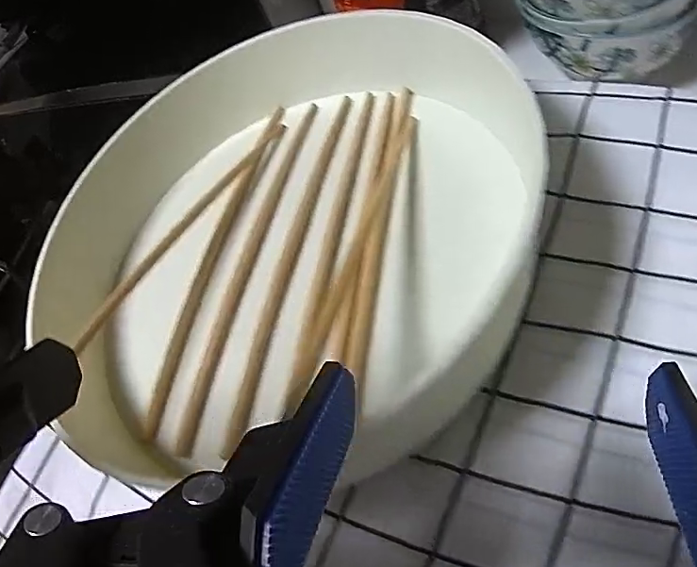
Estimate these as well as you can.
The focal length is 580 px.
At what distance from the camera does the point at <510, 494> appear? That's 225mm.
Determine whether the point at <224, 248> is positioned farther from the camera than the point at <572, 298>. Yes.
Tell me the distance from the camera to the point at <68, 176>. Roughly 519mm from the viewpoint.
